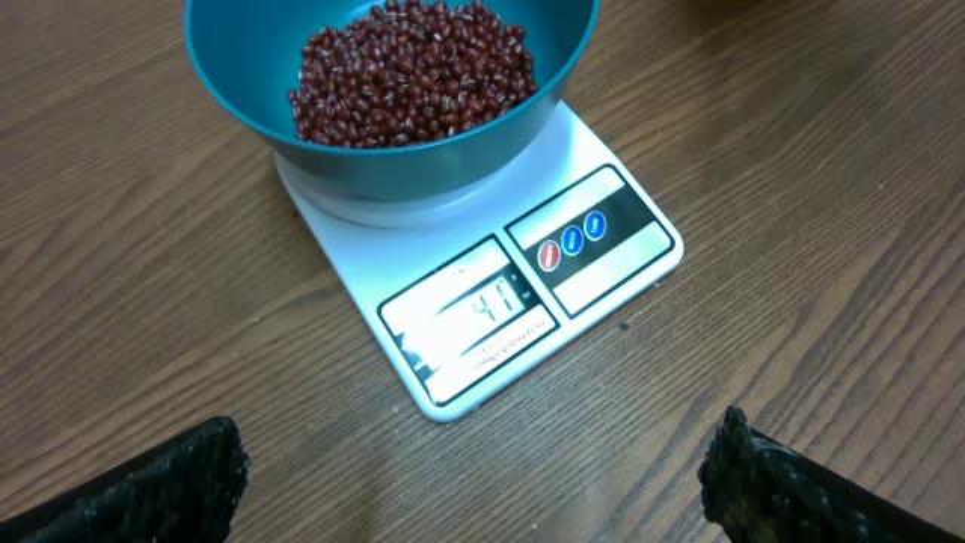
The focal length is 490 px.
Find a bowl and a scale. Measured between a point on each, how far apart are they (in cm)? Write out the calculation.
Bowl: pixel (246, 36), depth ~ 22.5 cm
Scale: pixel (484, 269), depth ~ 23.6 cm
Offset in the image plane ~ 15.4 cm
Depth offset = 23.6 - 22.5 = 1.1 cm
Total distance = sqrt(offset in the image plane**2 + depth offset**2) = sqrt(15.4**2 + 1.1**2) = 15.4 cm
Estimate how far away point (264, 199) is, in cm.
28.0
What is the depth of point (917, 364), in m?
0.233
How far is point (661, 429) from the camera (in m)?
0.225
